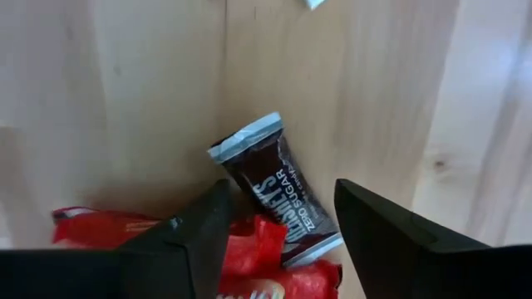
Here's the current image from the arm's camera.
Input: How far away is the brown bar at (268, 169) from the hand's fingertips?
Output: 0.014 m
